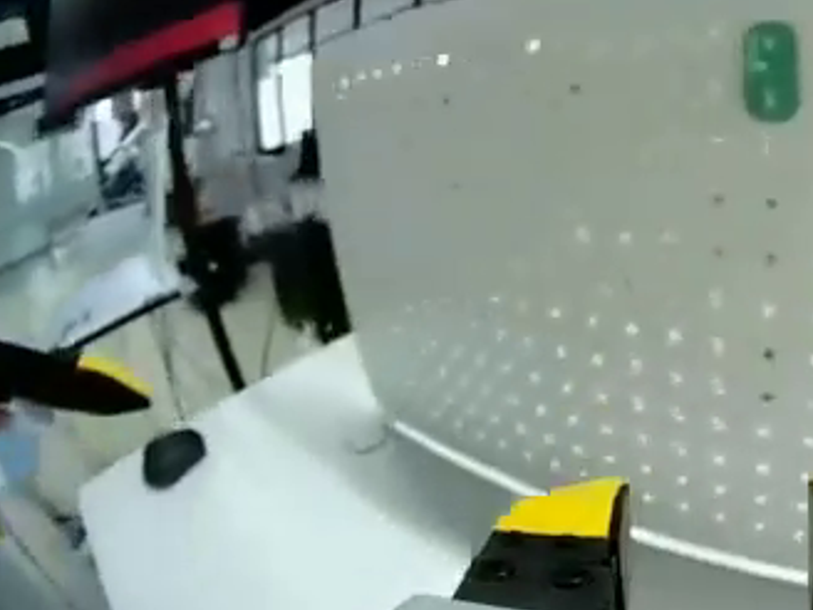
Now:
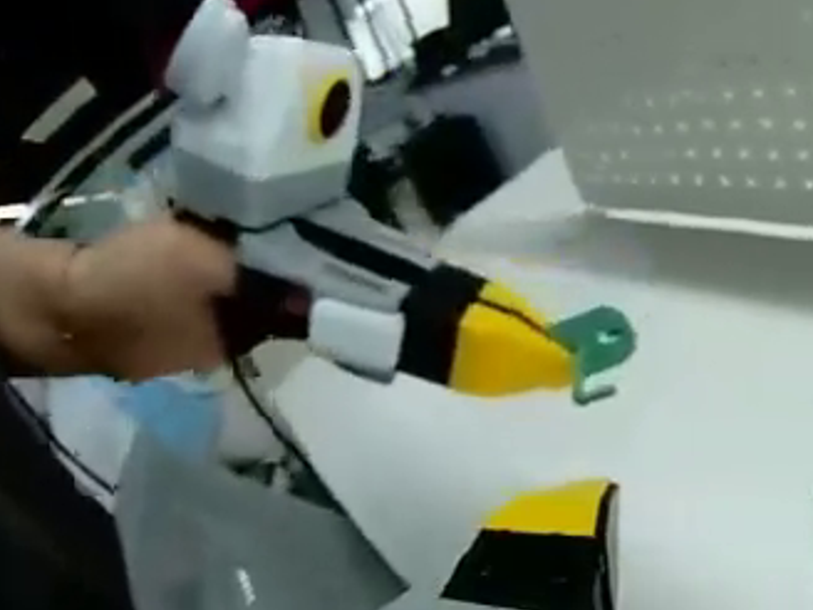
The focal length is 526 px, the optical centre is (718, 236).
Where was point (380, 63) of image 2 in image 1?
[277, 132]
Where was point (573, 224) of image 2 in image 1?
[363, 425]
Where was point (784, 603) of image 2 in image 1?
out of view
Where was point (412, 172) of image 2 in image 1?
[272, 263]
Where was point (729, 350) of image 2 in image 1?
out of view
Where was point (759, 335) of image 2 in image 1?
out of view
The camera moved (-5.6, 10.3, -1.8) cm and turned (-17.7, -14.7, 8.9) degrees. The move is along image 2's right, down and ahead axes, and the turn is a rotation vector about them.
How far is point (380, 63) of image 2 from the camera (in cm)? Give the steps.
Match in image 1: (277, 132)
Lens distortion: too large to triangulate
Depth ~ 462.0 cm
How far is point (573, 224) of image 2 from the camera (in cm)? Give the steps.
Match in image 1: (363, 425)
Lens distortion: too large to triangulate
Depth ~ 56.0 cm
